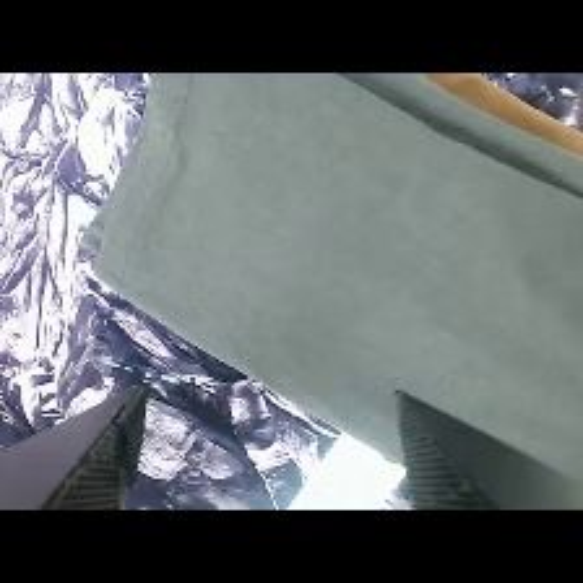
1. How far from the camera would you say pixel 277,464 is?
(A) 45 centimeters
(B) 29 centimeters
A
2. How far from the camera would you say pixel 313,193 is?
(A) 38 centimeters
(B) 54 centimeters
A
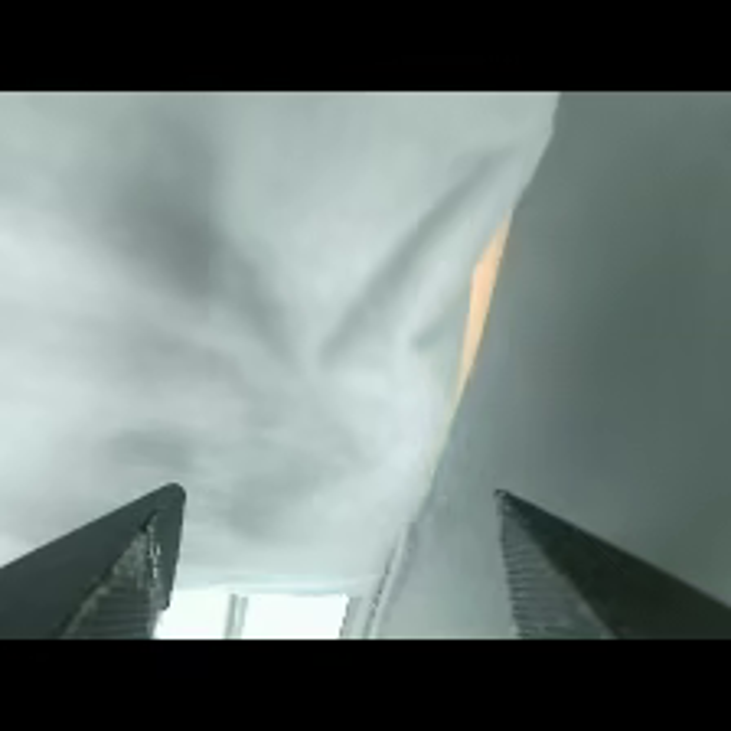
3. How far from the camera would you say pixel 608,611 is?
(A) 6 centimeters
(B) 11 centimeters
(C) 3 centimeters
B
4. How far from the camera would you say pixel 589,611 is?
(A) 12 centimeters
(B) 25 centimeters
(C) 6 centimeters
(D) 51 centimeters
A
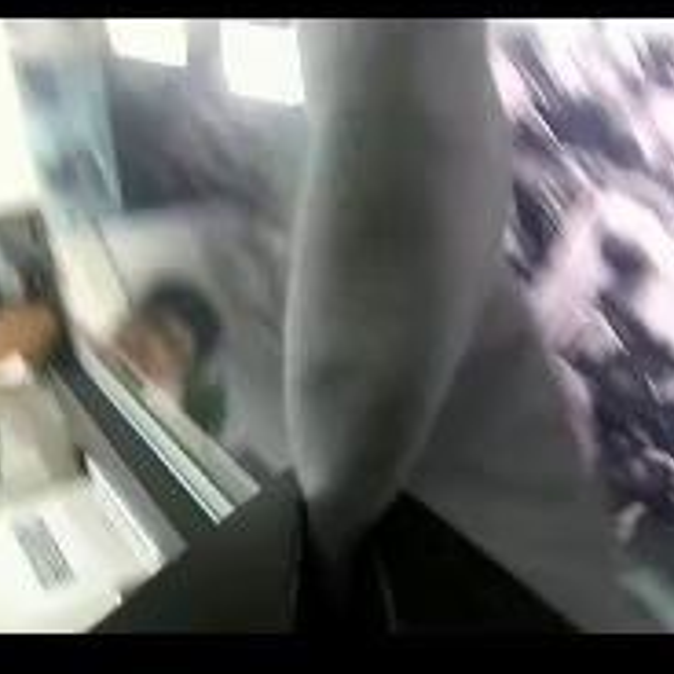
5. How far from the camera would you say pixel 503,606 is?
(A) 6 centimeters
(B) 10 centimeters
B
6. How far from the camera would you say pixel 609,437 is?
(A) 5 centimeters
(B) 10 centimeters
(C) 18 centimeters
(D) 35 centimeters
D
